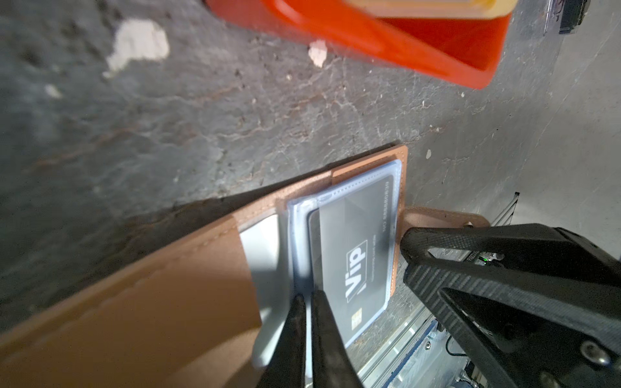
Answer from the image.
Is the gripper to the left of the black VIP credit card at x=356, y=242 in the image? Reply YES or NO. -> YES
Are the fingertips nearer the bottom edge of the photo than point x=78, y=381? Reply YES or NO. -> NO
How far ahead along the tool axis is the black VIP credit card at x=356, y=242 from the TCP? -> approximately 2.1 cm
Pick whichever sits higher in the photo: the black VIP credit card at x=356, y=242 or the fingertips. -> the black VIP credit card at x=356, y=242
